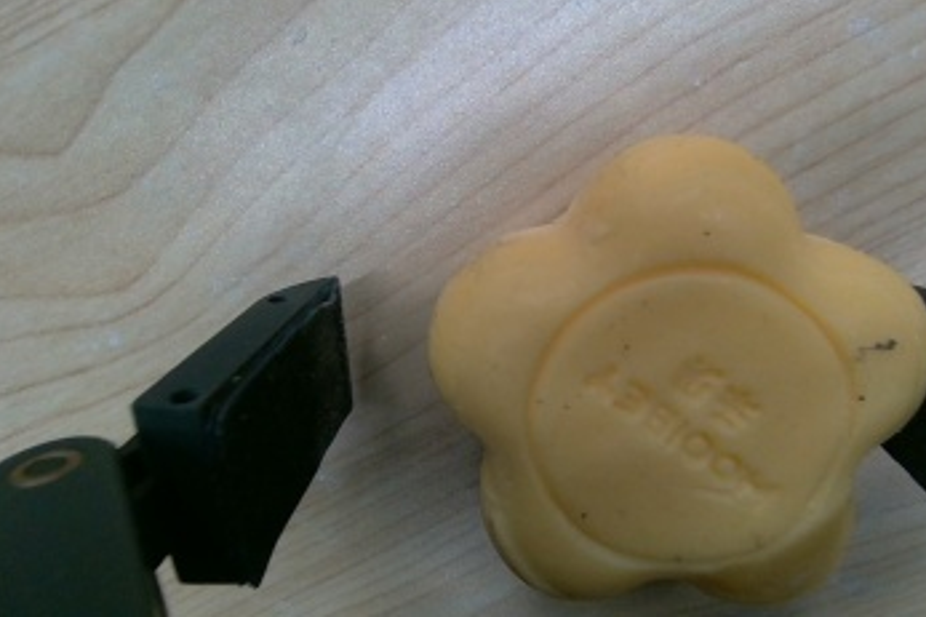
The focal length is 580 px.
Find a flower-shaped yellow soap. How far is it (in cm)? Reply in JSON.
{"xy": [681, 353], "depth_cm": 6.2}
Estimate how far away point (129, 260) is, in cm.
10.1
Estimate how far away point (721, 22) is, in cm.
8.9
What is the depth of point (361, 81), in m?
0.093
